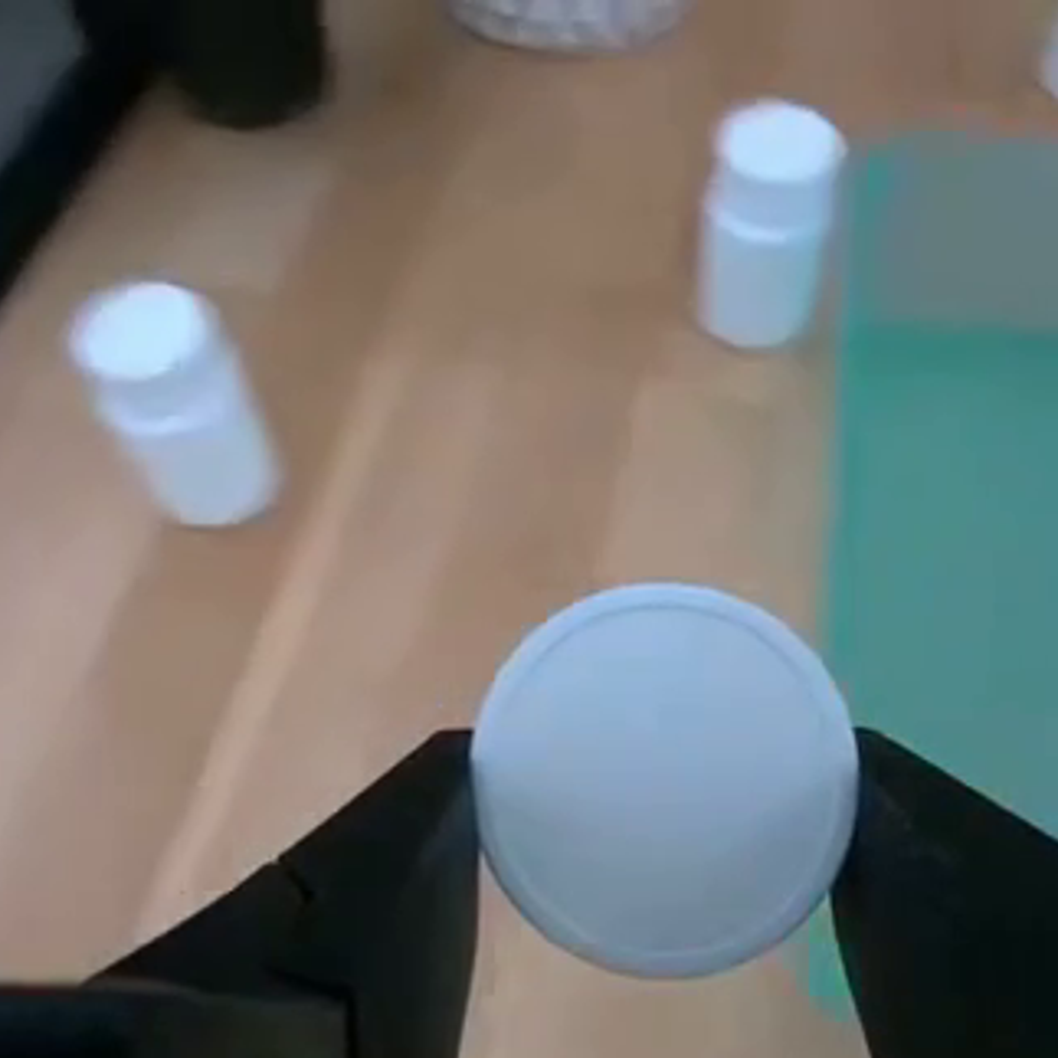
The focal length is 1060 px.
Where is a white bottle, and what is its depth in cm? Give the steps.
Position in the image: (149, 345)
Edges: (122, 287), (231, 522)
Apparent size = sqrt((231 - 122)^2 + (522 - 287)^2) = 259 px
True size ≈ 7.7 cm
Distance = focal length * true size / apparent size = 1060 * 7.7 / 259 = 31.5 cm
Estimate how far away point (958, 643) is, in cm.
30.7
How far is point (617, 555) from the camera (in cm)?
32.8
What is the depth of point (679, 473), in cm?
34.3
